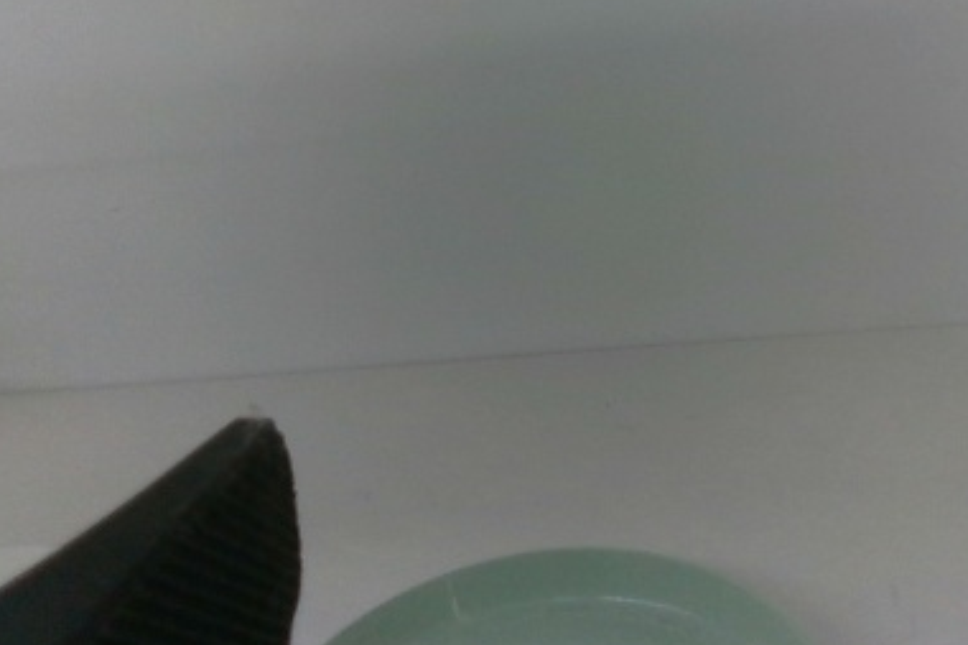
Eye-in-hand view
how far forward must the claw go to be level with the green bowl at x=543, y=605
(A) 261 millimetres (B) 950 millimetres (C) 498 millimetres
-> (A) 261 millimetres
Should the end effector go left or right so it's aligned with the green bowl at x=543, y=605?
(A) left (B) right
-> (A) left
